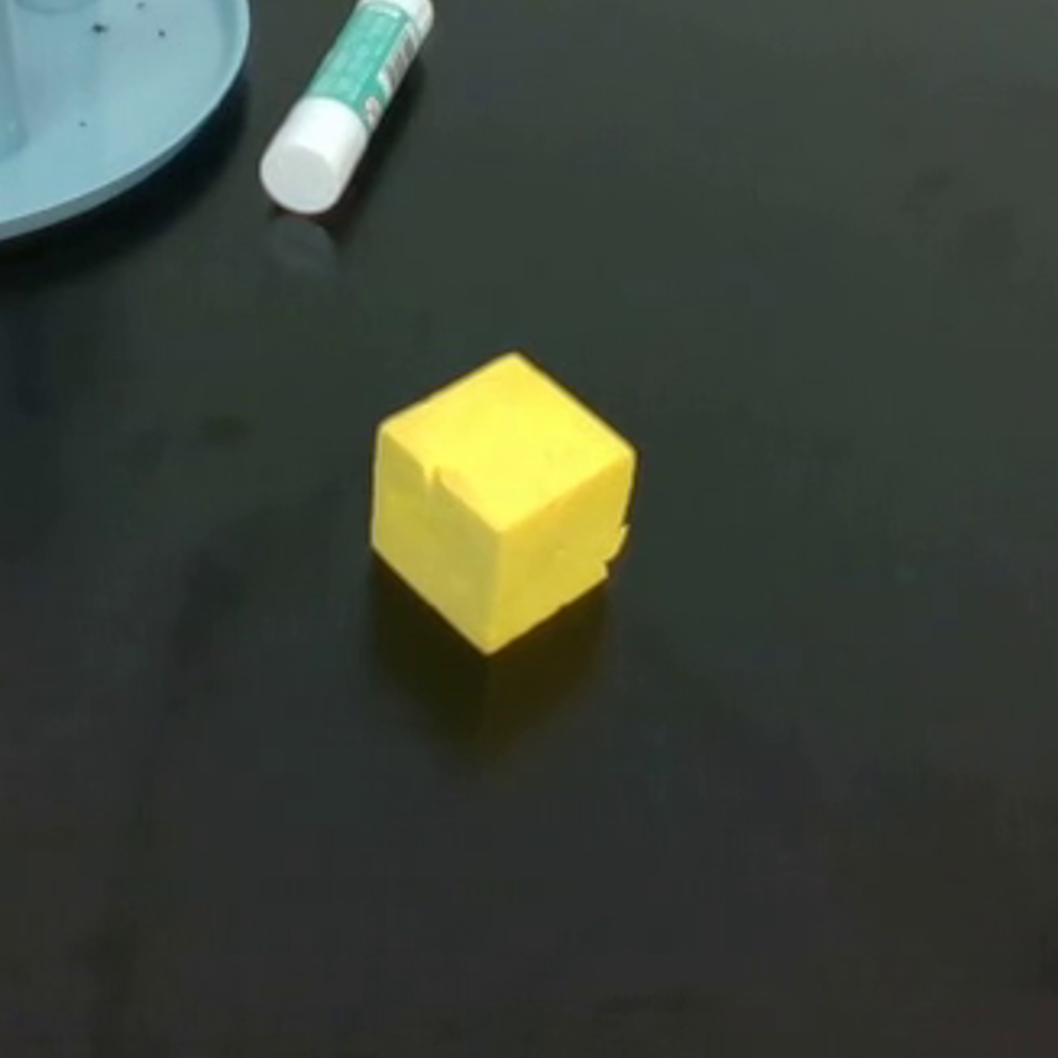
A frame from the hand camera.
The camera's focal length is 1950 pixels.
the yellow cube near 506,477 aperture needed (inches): 2.2
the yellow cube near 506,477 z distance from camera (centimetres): 39.5
